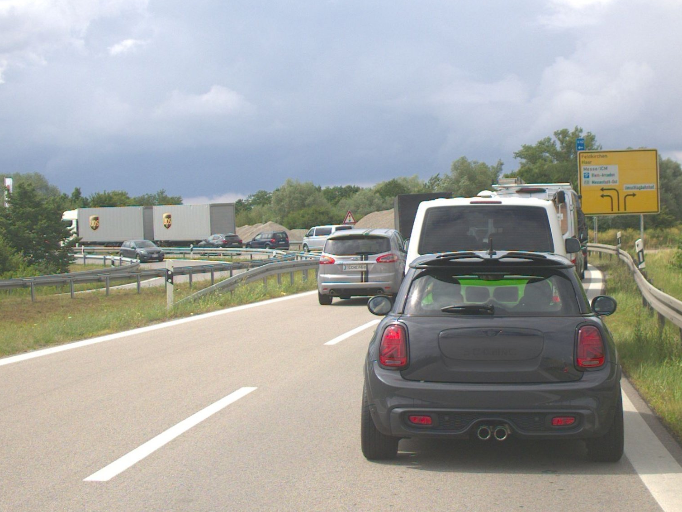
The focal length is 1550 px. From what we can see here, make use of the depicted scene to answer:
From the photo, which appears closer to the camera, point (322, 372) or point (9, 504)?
point (9, 504)

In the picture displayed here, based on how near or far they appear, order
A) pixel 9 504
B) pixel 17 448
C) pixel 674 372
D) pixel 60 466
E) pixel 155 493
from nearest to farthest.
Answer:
1. pixel 9 504
2. pixel 155 493
3. pixel 60 466
4. pixel 17 448
5. pixel 674 372

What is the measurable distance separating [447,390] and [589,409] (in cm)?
91

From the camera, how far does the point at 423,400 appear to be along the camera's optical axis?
390 inches

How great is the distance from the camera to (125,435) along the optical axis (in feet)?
39.3

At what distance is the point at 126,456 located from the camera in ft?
35.6

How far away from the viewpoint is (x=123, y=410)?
44.9 ft

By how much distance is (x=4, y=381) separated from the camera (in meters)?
16.5

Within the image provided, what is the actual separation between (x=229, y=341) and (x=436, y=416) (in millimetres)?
12540

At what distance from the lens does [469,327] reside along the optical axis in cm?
999

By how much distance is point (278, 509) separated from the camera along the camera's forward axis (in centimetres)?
873

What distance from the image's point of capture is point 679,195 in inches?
3076

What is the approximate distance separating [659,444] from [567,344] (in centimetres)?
189

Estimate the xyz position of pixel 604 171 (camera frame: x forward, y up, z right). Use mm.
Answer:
(78652, 4258, 13370)

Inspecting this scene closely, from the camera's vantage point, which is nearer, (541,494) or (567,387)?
(541,494)

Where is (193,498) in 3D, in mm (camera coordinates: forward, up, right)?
(9046, -1403, -864)

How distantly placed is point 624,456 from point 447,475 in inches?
46.6

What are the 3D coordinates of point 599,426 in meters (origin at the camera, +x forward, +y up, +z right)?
(9.91, -1.08, 1.65)

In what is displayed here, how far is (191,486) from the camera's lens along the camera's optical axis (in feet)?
31.3

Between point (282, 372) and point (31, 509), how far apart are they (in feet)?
28.6

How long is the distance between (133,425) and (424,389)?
3.52 metres

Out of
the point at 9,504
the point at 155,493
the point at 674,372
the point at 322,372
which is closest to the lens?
the point at 9,504

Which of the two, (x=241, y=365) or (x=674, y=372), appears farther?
(x=241, y=365)
